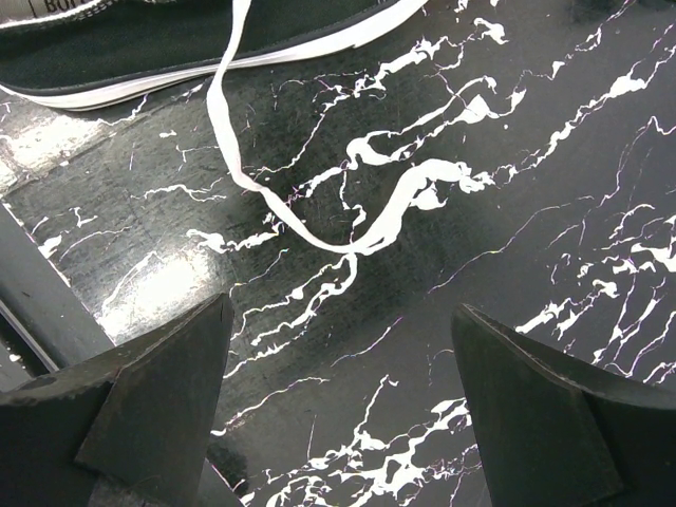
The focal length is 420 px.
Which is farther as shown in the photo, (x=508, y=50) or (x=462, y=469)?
(x=462, y=469)

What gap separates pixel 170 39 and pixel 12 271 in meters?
0.153

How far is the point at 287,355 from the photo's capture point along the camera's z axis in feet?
0.828

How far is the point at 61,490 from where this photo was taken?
6.5 centimetres

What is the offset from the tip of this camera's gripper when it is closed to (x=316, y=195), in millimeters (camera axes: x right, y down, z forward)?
(-13, -56, 93)

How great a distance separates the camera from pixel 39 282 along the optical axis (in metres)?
0.225

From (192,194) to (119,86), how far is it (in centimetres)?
6.3

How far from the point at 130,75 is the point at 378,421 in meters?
0.241

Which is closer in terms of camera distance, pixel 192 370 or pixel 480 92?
pixel 192 370

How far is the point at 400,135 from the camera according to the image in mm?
247

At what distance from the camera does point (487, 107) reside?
0.836 feet

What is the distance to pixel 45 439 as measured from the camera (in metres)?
0.058

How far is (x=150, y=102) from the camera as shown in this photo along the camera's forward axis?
21.9 cm

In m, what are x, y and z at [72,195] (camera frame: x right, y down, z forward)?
(-0.144, -0.033, 0.218)

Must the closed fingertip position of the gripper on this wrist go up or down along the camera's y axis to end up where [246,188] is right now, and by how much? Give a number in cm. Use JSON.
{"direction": "up", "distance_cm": 5.9}

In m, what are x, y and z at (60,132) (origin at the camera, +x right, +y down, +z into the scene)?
(-0.147, -0.065, 0.213)

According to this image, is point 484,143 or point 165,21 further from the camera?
point 484,143

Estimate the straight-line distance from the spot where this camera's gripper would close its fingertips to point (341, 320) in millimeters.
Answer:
108

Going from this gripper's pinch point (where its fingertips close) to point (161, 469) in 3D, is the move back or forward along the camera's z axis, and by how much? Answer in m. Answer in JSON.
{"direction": "back", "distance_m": 0.056}

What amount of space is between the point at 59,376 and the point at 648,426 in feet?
0.328

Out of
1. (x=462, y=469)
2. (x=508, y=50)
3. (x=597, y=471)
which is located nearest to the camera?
(x=597, y=471)

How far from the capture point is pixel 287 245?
0.798 feet

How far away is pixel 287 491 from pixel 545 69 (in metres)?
0.316

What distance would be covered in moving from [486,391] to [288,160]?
170mm

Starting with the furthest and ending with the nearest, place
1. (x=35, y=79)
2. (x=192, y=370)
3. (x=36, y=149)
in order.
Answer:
(x=36, y=149)
(x=35, y=79)
(x=192, y=370)

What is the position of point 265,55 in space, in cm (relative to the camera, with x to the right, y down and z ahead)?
(-3.8, -10.2, 20.7)

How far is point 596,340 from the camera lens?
294mm
